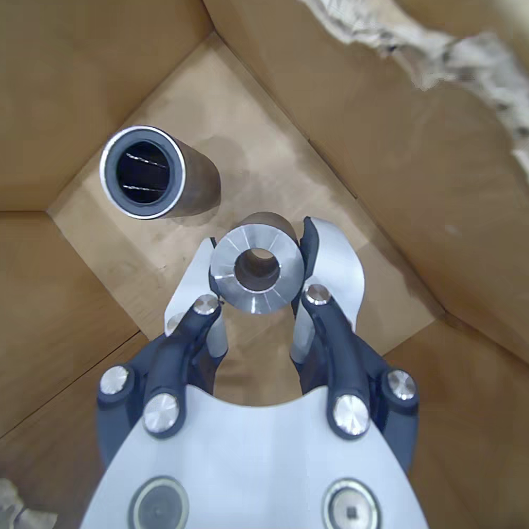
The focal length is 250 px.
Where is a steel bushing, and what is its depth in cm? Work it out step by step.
Location: (226, 272)
Opposite edges: (209, 268), (304, 268)
Size in the image = 304 - 209 = 95 px
Actual size ~ 3.6 cm
Depth = focal length * actual size / size in the image = 250 * 3.6 / 95 = 9.5 cm
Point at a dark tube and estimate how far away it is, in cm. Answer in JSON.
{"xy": [197, 190], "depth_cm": 15.6}
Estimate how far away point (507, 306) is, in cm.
9.6
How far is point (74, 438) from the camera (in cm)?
13.4
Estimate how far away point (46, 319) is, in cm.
16.7
